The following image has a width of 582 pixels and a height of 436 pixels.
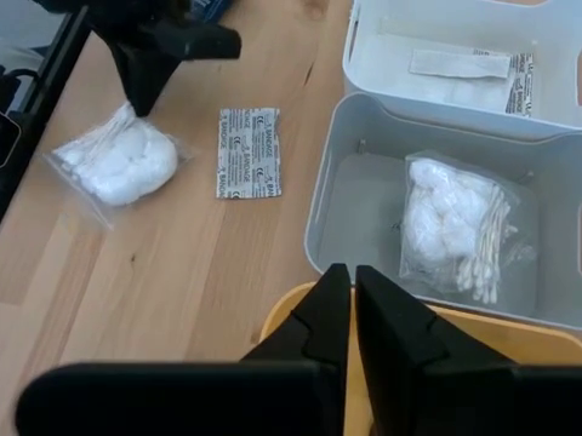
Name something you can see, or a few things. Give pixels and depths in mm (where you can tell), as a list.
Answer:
- orange tray (280, 320)
- grey tray (344, 182): 342 mm

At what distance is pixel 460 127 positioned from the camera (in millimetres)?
290

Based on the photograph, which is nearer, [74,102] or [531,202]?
[531,202]

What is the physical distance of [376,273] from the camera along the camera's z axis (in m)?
0.098

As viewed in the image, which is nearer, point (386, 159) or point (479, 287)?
point (479, 287)

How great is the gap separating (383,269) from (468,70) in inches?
8.23

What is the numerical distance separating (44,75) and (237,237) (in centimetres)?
25.5

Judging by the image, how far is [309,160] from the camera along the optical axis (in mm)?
355

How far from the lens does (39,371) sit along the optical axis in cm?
31.3

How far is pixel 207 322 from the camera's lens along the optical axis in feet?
1.033

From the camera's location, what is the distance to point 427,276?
27.3cm

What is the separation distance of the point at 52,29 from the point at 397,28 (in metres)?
0.375

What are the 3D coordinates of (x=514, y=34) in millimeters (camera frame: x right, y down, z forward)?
(210, -172, 351)

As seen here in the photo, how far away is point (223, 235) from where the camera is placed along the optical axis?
337 mm

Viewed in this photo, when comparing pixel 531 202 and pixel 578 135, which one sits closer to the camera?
pixel 578 135

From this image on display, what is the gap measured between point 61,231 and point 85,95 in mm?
138

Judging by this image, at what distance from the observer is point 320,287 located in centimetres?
8.8

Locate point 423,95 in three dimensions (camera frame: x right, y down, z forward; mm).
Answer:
(126, -117, 363)
